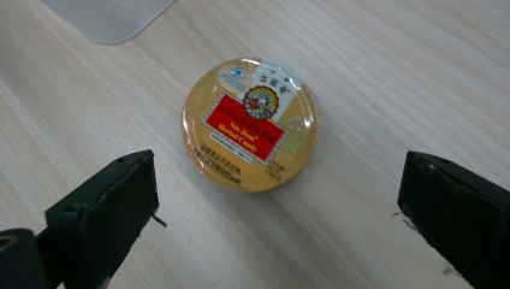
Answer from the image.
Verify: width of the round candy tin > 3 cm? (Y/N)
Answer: Y
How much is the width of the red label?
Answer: 1.5 cm, roughly.
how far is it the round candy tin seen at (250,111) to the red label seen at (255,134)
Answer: I get 1.3 cm.
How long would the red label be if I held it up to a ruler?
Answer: Around 3.8 cm, longest side.
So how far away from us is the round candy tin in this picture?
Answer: Estimated at 13.9 cm.
